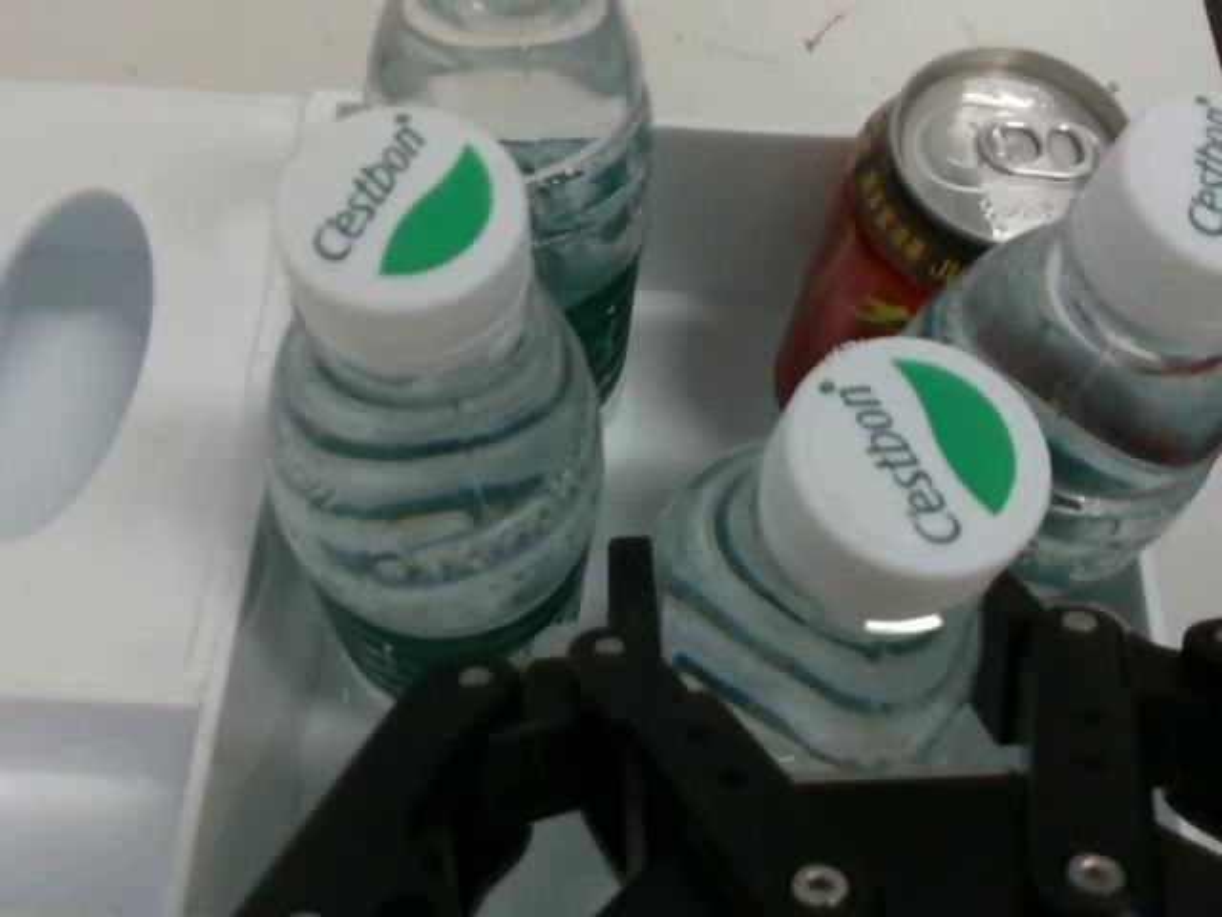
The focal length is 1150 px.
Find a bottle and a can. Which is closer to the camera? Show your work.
Bottle: at (440, 434), depth ≈ 16.8 cm
Can: at (978, 157), depth ≈ 24.9 cm
Comparison: 16.8 < 24.9
Closer to the camera: bottle
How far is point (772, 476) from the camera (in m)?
0.144
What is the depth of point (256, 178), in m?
0.278
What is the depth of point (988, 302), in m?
0.190
